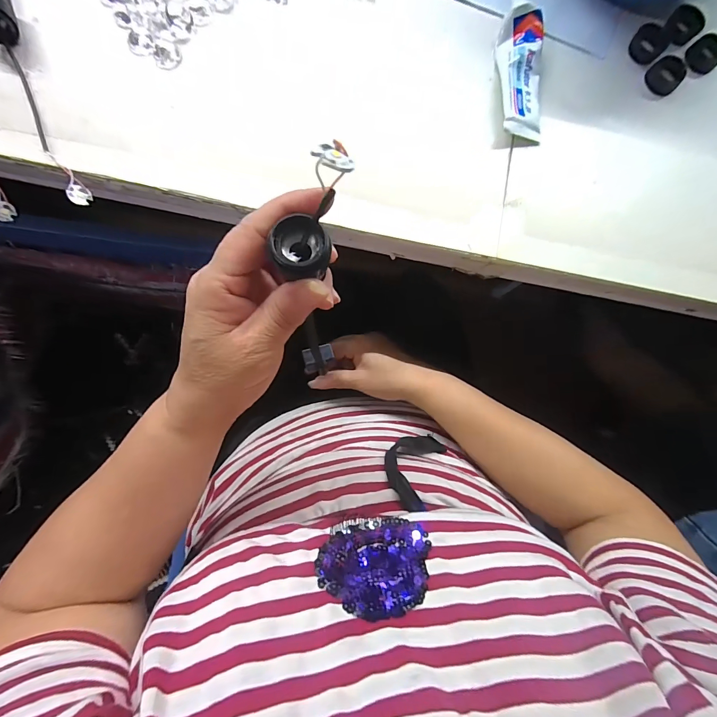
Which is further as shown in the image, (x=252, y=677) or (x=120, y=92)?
(x=120, y=92)

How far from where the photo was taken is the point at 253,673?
0.520 ft

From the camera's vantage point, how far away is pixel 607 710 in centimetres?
15.1

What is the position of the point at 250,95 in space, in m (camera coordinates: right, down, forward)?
(-0.092, -0.224, 0.292)

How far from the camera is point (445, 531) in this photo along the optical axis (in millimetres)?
228

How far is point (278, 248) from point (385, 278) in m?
0.39

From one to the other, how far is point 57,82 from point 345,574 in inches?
16.65

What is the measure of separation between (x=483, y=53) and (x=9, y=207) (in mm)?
420

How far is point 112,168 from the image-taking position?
0.862 feet

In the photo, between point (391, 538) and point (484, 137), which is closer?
point (391, 538)

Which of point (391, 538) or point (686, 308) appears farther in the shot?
point (686, 308)

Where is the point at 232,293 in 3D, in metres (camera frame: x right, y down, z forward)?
(-0.061, -0.031, 0.165)

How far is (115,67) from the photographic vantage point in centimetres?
27.4

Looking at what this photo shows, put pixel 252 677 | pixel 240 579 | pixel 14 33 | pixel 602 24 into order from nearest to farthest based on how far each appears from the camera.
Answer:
pixel 252 677, pixel 240 579, pixel 14 33, pixel 602 24

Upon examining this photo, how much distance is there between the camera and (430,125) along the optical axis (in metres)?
0.31

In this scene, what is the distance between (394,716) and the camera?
0.15 meters

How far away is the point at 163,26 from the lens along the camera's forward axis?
0.902 ft

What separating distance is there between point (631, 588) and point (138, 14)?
1.811 feet

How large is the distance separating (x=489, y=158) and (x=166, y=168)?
0.27 meters

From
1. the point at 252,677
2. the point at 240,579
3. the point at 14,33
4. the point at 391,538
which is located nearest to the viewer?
the point at 252,677

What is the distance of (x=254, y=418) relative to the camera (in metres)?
0.42

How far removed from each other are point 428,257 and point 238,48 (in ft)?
0.78

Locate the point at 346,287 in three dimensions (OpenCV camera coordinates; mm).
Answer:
(-19, -111, 534)
